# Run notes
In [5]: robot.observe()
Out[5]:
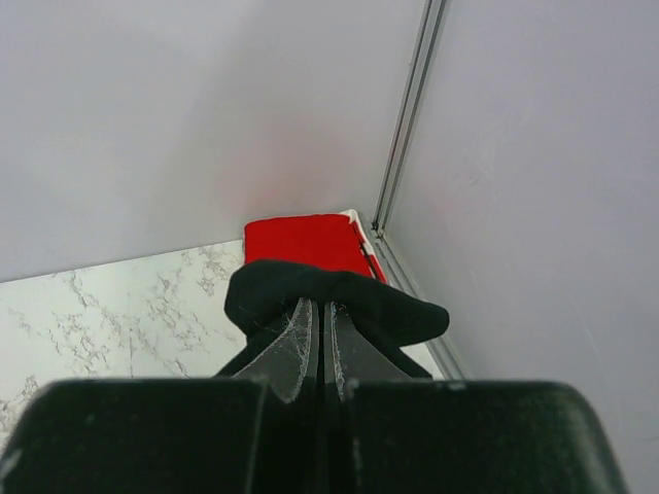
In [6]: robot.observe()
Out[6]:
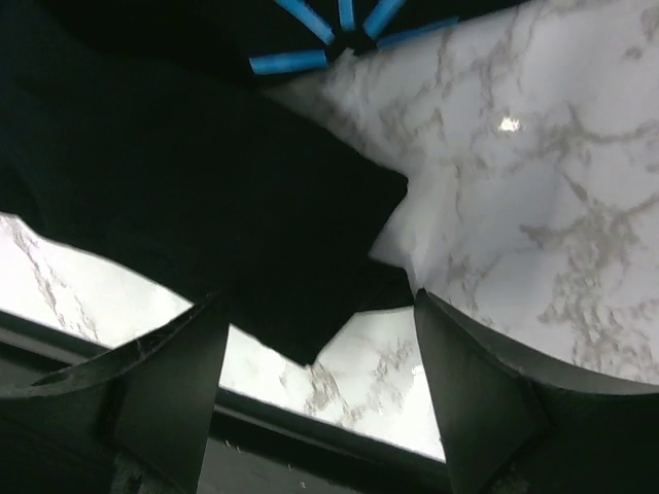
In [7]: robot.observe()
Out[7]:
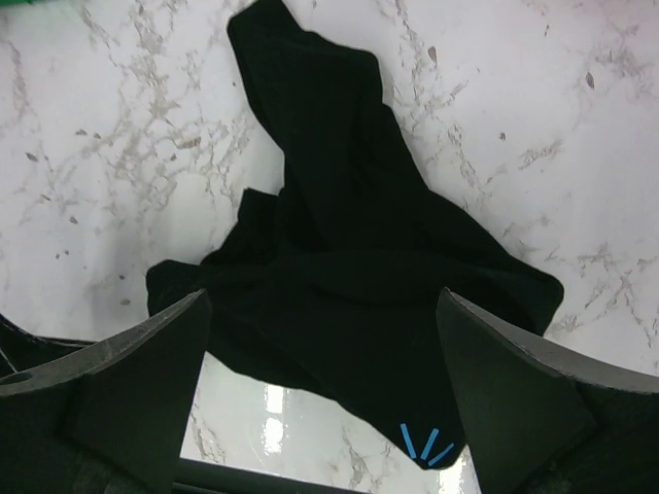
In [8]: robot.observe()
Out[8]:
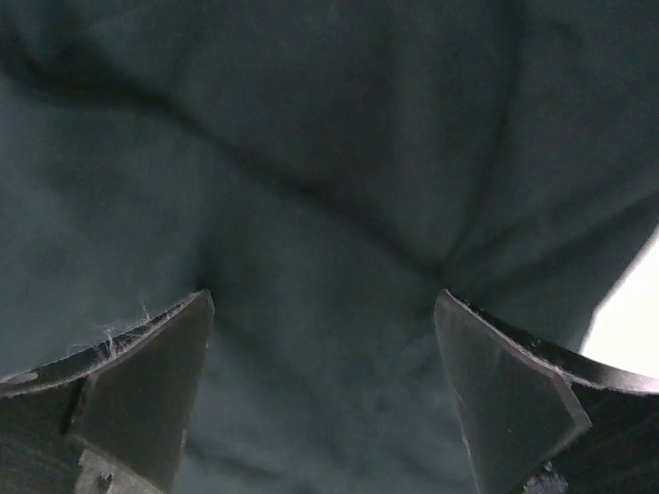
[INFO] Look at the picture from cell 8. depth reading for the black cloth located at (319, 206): 0.138 metres.
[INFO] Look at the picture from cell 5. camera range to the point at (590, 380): 0.510 metres.
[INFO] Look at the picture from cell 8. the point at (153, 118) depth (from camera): 0.128 metres.
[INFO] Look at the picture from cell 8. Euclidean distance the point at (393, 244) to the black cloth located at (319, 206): 0.030 metres.
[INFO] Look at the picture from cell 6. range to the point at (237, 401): 0.201 metres.
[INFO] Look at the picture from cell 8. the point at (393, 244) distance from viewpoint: 0.143 metres.
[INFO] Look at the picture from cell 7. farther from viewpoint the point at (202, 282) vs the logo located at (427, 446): The point at (202, 282).
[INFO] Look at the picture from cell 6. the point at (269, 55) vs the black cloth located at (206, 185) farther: The black cloth located at (206, 185).
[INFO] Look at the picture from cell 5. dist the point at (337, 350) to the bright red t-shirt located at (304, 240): 0.702 metres.
